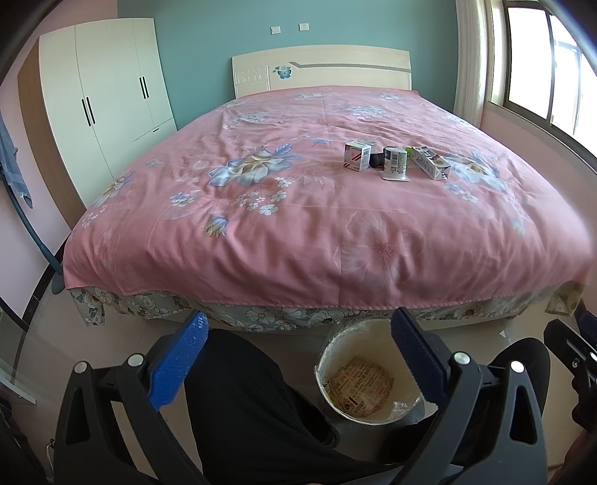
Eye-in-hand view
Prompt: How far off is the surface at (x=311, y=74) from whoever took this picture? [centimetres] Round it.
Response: around 174 centimetres

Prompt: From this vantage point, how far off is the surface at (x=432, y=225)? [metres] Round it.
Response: around 0.34 metres

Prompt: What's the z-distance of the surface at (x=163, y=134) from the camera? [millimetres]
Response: around 2003 millimetres

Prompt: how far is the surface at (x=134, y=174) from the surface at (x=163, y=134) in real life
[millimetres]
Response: around 1919 millimetres

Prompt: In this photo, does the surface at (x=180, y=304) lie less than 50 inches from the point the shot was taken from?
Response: yes

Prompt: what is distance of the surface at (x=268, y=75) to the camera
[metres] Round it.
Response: around 1.76 metres

